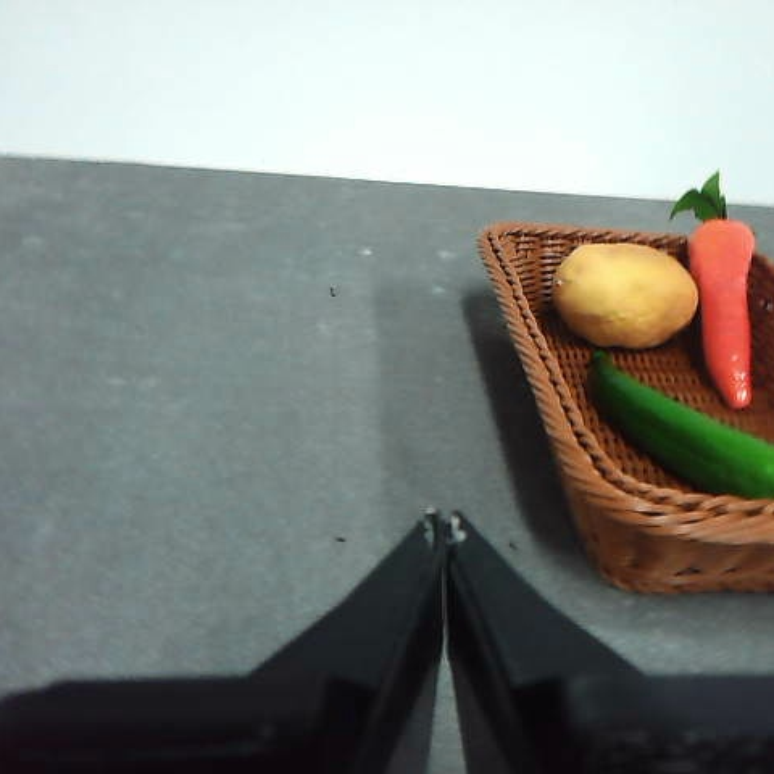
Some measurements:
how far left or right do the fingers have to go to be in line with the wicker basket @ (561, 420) right 46 mm
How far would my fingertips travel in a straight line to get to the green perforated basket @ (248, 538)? not in this picture
